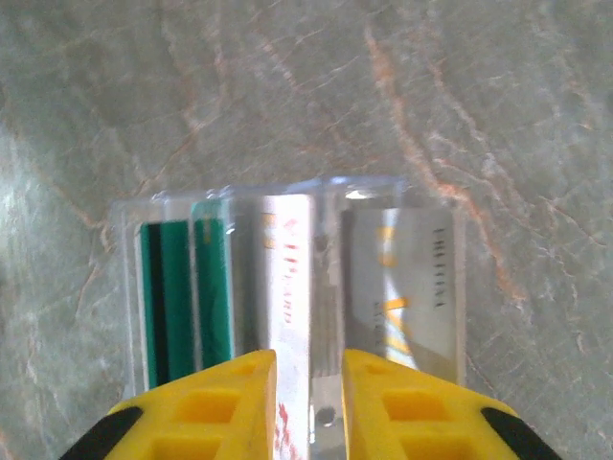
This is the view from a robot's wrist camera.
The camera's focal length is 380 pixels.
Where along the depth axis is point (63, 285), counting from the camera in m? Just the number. 0.177
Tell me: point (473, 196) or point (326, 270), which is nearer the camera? point (326, 270)
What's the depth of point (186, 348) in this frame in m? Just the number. 0.128
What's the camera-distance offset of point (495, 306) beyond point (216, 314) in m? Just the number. 0.087
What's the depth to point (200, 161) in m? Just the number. 0.185
